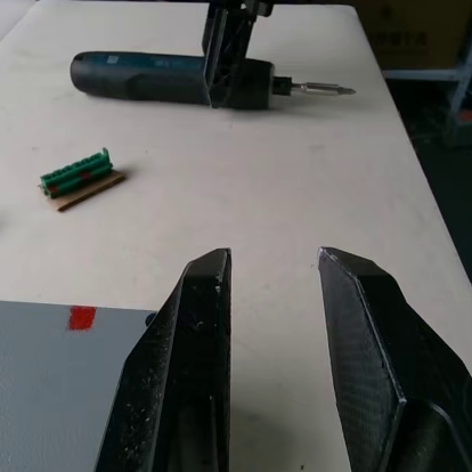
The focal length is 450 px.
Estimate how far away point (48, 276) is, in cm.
24.8
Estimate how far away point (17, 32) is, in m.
0.48
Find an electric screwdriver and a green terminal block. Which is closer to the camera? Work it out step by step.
Electric screwdriver: pixel (114, 74), depth ~ 36.0 cm
Green terminal block: pixel (68, 179), depth ~ 28.8 cm
Depths: 28.8 < 36.0
Closer: green terminal block
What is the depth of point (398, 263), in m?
0.26
